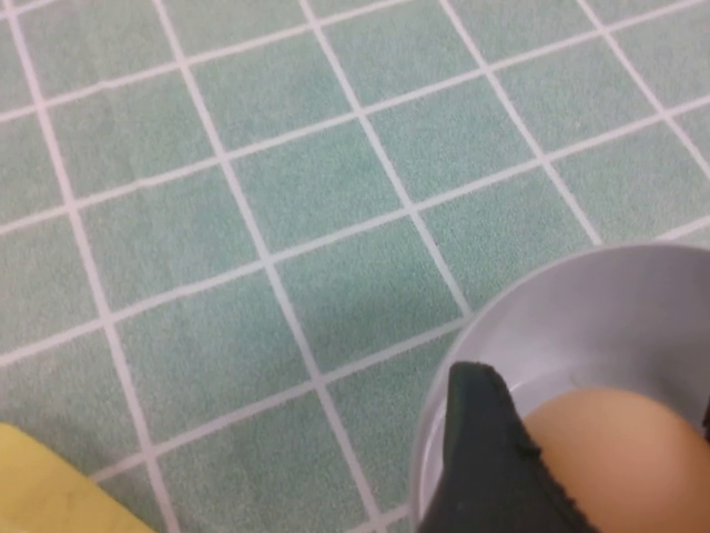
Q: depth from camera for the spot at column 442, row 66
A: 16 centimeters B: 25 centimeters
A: B
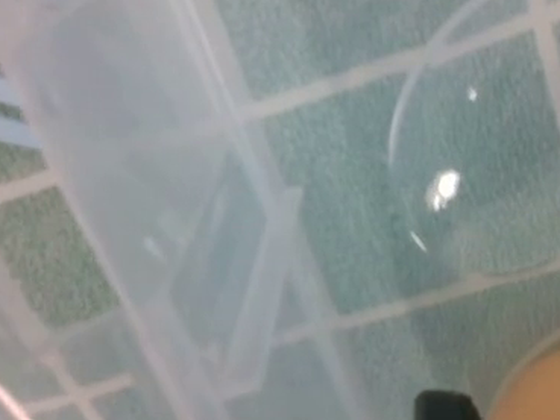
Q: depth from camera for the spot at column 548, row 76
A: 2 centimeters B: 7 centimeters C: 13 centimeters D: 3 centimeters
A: C
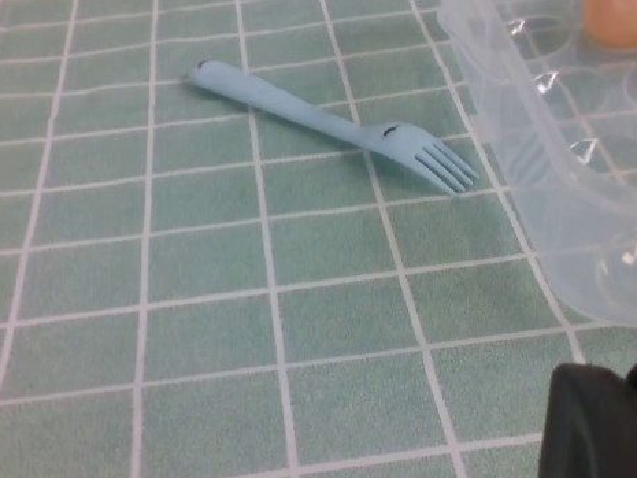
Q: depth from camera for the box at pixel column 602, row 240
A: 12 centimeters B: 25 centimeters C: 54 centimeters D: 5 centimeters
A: B
